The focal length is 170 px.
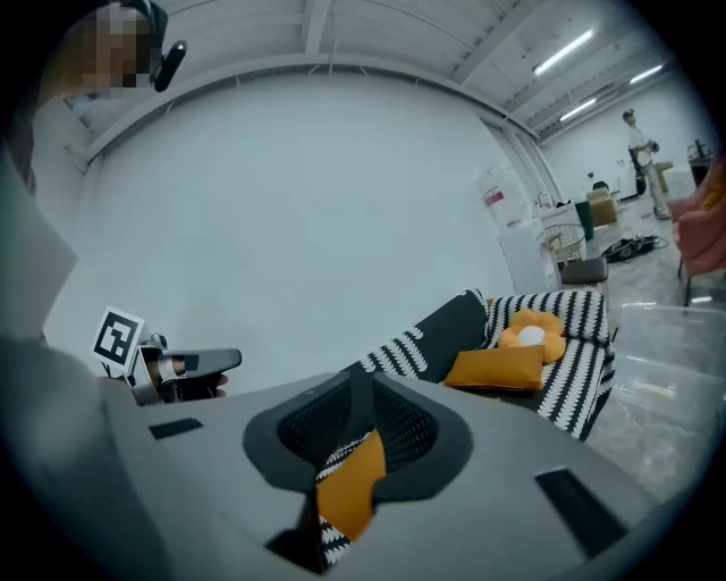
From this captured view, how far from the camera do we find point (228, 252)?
624 mm

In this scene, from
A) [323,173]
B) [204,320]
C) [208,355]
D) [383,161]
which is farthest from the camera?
[383,161]

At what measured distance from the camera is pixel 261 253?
664mm

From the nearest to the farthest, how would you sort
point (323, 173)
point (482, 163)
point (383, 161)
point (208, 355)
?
point (208, 355)
point (323, 173)
point (383, 161)
point (482, 163)

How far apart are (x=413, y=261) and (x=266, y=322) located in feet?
2.456

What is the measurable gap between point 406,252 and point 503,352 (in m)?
0.620

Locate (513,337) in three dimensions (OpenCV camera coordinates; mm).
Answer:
(685, 221, 608)

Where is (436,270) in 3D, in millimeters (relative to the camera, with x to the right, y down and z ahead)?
(415, -98, 900)

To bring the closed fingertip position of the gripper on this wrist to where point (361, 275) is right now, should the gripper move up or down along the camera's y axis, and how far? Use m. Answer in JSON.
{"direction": "up", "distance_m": 0.113}

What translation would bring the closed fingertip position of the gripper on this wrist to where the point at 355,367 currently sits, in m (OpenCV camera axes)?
(-0.014, 0.281, 0.585)

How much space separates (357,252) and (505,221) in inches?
46.80

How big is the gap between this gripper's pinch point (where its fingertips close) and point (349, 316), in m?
0.642

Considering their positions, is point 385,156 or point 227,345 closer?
point 227,345

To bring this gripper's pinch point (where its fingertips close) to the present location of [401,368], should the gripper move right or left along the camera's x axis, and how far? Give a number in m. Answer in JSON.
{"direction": "right", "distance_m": 0.180}

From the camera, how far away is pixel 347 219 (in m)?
0.784

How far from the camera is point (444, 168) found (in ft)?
3.391

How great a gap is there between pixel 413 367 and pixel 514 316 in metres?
0.568

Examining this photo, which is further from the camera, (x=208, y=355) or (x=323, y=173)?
(x=323, y=173)

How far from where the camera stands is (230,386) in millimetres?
569

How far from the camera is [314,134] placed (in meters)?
0.783

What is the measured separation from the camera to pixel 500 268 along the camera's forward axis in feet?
3.586

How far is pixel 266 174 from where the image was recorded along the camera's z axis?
692mm

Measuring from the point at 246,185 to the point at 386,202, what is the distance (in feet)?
2.323

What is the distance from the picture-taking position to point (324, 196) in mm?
764

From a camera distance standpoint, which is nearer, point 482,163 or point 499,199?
point 499,199

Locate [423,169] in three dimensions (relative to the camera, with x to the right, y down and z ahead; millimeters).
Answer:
(417, -787, 969)

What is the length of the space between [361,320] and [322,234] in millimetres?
424
